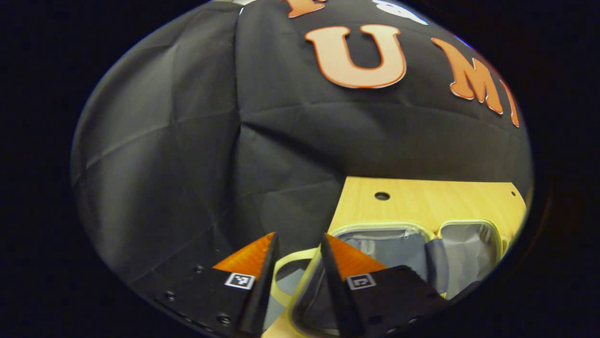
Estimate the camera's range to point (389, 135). about 45.0 cm
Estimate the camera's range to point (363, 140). about 49.9 cm
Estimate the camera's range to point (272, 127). about 56.5 cm
